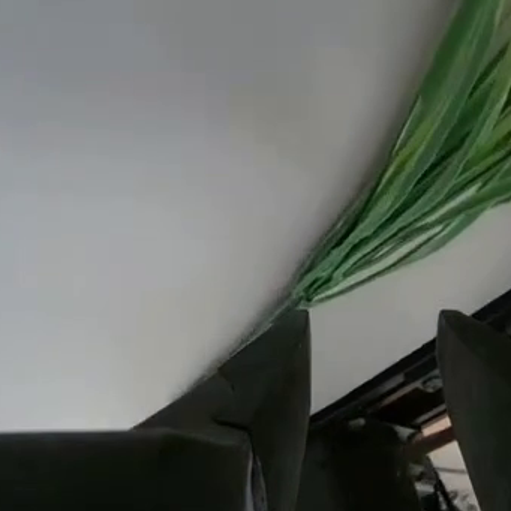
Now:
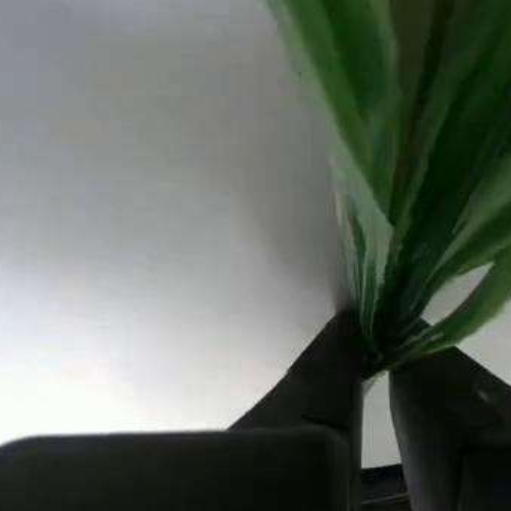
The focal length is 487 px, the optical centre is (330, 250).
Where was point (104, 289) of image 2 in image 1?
[129, 250]
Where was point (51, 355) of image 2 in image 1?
[91, 309]
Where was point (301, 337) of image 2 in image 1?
[256, 267]
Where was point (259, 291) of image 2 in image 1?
[226, 236]
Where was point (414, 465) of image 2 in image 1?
on the gripper
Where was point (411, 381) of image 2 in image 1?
on the gripper
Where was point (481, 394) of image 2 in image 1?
on the gripper
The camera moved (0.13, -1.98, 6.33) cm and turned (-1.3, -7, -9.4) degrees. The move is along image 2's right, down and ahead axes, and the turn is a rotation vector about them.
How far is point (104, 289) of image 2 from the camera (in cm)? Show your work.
Same point in image 1: (129, 250)
Lens distortion: small
Corrected for the turn = (129, 250) rotated by (1.3, 7, 9.4) degrees = (199, 212)
Disparity in x = 199 - 104 = 95 px
Pixels from centre = 199 - 330 = -131 px
Depth = (focal length * move right - pixels from centre * move ahead) / disparity = (487 * 0.13 - (-131) * 6.33) / 95 = (63.31 - (-829.23)) / 95 = 892.54 / 95 = 9.4 cm
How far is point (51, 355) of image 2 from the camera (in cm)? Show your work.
Same point in image 1: (91, 309)
Lens distortion: small
Corrected for the turn = (91, 309) rotated by (1.3, 7, 9.4) degrees = (156, 262)
Disparity in x = 156 - 51 = 105 px
Pixels from centre = 156 - 330 = -174 px
Depth = (focal length * move right - pixels from centre * move ahead) / disparity = (487 * 0.13 - (-174) * 6.33) / 105 = (63.31 - (-1101.42)) / 105 = 1164.73 / 105 = 11.1 cm
